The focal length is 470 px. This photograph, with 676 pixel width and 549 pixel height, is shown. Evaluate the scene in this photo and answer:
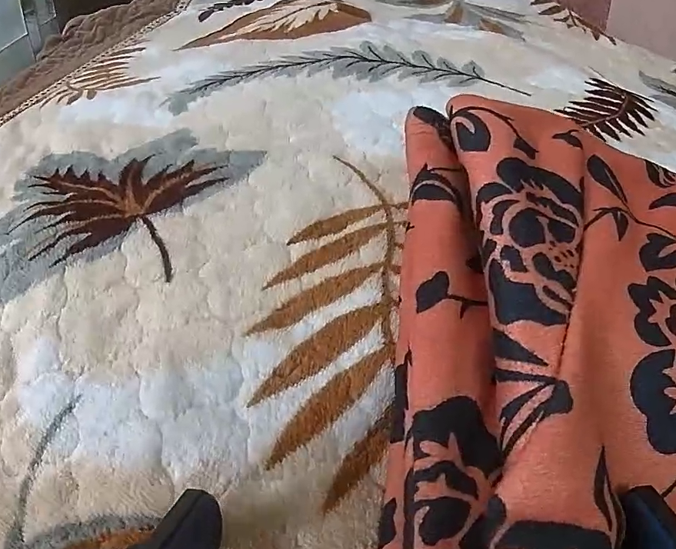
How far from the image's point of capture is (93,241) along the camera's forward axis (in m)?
0.192

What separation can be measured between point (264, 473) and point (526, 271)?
0.292 feet

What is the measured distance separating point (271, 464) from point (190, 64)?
33.1 centimetres

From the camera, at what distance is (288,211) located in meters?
0.203

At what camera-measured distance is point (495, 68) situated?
0.339 meters

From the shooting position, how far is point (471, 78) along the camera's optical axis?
12.63 inches

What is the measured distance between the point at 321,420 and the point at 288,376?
0.019 metres

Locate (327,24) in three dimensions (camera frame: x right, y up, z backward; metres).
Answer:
(-0.018, 0.227, -0.386)

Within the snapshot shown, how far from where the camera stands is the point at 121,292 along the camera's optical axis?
0.566 ft

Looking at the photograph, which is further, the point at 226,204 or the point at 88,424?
the point at 226,204

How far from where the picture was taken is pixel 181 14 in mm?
452

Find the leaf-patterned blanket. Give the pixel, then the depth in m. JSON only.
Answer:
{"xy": [107, 367], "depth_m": 0.149}

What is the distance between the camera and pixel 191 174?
0.225 m

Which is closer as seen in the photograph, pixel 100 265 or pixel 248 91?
pixel 100 265

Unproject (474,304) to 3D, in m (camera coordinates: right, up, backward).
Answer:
(0.035, -0.007, -0.117)

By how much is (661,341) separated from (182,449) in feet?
0.456

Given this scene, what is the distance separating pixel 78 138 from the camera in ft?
0.872

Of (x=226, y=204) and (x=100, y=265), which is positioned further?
(x=226, y=204)
